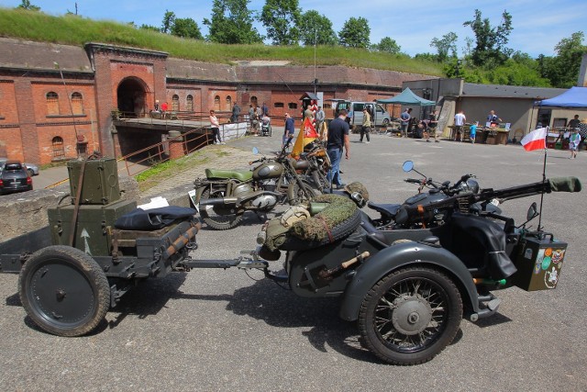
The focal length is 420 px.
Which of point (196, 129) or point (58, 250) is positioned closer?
point (58, 250)

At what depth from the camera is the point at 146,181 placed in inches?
505

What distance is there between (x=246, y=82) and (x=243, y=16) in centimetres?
4205

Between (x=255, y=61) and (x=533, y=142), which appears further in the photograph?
(x=255, y=61)

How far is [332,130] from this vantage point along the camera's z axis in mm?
9984

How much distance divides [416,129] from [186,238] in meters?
23.5

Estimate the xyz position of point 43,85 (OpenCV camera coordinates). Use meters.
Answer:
(-17.40, -7.66, 29.11)

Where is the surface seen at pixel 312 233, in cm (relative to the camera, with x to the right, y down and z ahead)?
(15, 29, 328)

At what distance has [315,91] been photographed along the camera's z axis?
36.4 m

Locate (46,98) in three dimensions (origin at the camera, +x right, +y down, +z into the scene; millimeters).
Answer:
(-17483, -6876, 29578)

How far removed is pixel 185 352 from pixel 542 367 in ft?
9.58

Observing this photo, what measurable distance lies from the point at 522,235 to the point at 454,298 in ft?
3.10

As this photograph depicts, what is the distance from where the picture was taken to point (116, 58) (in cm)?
3219

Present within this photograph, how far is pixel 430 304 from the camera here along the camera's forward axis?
3.46m

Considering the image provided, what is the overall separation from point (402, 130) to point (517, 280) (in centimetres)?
2339

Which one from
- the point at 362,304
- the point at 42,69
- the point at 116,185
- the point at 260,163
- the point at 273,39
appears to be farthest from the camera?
the point at 273,39

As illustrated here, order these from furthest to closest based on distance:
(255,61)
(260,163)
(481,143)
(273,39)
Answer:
(273,39)
(255,61)
(481,143)
(260,163)

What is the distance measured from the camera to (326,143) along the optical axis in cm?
1058

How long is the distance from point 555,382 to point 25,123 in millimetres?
33223

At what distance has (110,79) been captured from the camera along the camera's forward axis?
3197cm

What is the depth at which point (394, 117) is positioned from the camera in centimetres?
3609

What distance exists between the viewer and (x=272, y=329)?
394cm

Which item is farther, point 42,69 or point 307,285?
point 42,69
